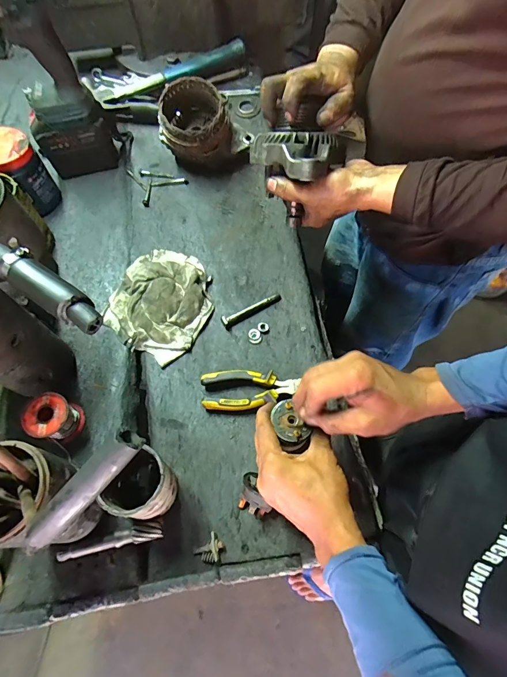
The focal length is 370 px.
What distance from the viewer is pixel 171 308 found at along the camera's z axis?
1.811ft

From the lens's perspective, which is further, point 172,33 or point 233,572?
point 172,33

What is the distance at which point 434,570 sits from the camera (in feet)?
0.882

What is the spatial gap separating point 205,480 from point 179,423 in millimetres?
82

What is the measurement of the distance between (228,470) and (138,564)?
5.69 inches

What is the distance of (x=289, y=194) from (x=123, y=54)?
24.62 inches

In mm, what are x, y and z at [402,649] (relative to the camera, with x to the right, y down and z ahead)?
(113, 237, 279)

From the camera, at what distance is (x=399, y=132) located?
0.481 metres

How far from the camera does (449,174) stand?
395 millimetres

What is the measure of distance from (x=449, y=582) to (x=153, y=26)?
98.5 cm

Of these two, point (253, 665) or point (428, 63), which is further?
point (253, 665)

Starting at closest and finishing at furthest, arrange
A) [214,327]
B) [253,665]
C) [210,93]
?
[214,327], [210,93], [253,665]

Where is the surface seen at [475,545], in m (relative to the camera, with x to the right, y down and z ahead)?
(0.154, 0.144, 0.255)

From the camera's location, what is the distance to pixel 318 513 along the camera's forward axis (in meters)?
0.355

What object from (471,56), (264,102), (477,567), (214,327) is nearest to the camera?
(477,567)

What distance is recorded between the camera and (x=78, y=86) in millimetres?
578

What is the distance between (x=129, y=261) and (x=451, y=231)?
471 mm

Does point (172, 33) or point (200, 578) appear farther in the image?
point (172, 33)

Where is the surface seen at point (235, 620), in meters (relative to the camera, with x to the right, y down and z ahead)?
(-0.053, 0.821, 1.068)

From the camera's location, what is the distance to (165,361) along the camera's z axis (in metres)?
0.534

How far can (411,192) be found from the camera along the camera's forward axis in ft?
1.358

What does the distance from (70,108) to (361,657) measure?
2.587ft

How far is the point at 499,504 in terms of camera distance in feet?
0.881
